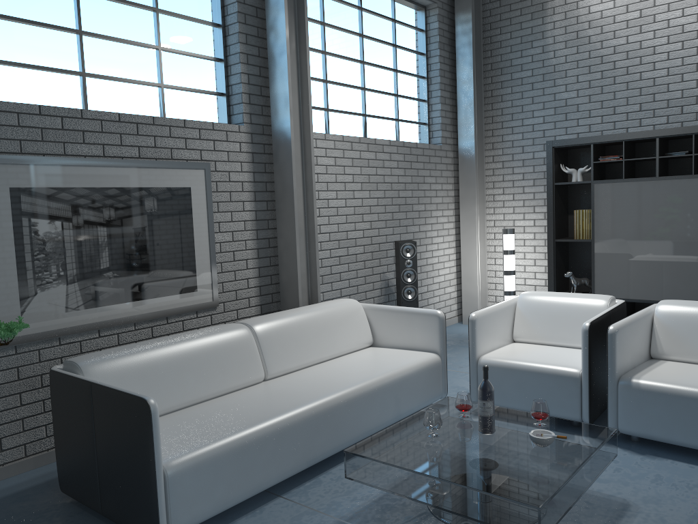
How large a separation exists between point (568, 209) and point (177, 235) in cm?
393

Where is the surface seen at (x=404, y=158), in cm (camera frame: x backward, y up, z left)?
(-605, 103, -56)

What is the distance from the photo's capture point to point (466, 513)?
233 cm

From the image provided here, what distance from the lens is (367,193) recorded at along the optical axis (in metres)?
5.61

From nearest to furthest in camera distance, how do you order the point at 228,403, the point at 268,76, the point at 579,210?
the point at 228,403 → the point at 268,76 → the point at 579,210

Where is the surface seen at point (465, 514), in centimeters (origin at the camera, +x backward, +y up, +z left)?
(-232, -97, -45)

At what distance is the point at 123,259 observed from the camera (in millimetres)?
3723

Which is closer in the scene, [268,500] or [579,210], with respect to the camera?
[268,500]

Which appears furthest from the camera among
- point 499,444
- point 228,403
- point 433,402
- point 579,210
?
point 579,210

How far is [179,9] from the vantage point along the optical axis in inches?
166

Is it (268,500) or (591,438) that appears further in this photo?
(268,500)

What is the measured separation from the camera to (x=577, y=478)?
94.1 inches

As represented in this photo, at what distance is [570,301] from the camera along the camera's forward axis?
4.13 metres

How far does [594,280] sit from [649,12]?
2.55 metres

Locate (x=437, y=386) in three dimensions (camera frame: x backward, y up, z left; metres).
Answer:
(-3.98, -0.82, -0.58)

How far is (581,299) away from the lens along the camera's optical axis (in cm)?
410

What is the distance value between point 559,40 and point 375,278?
3098mm

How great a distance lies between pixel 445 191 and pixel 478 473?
15.1 ft

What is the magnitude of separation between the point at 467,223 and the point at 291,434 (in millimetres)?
4256

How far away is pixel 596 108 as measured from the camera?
19.7 feet

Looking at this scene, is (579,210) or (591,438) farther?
(579,210)

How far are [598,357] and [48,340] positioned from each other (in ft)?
10.4

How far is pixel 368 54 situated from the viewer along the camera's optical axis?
19.3 ft
